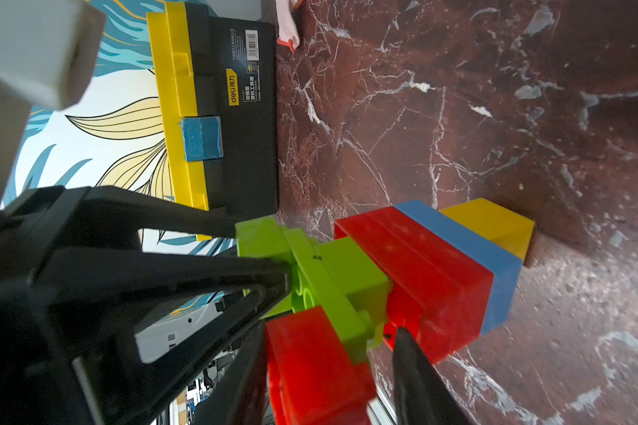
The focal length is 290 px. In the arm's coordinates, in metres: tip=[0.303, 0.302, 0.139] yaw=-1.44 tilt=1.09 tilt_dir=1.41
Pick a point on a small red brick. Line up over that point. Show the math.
Small red brick: at (316, 369)
Where the gripper would land: (401, 311)
Gap right in the image: about 0.013 m, after correcting for the viewing angle (in raw pixels, the point is left of the landing spot)
Gap up in the image: about 0.004 m
Image right, in the arm's axes = (cos(yaw), sin(yaw)) = (cos(-1.44), sin(-1.44)) = (0.130, -0.991)
Image up, in the arm's axes = (-sin(yaw), cos(yaw)) = (0.991, 0.130)
Move = gap right * image right + gap up * image up = 0.013 * (0.130, -0.991) + 0.004 * (0.991, 0.130) = (0.006, -0.012) m
Goal = tip + move = (0.303, 0.302) + (0.006, -0.012) = (0.309, 0.290) m
Distance to move = sqrt(0.006^2 + (-0.012)^2) = 0.013 m
Lined up already (within 0.02 m)? 0.013 < 0.02, so yes
